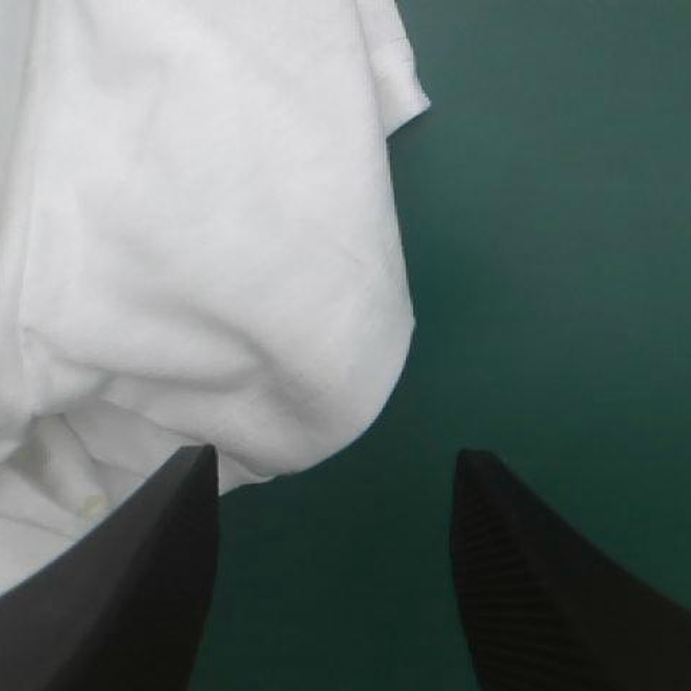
wrist image vertical delta from the tool axis to the white fabric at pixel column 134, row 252: Up: 2.4 cm
left/right shift for the white fabric: Left: 5.0 cm
the white fabric distance along gripper axis: 7.0 cm
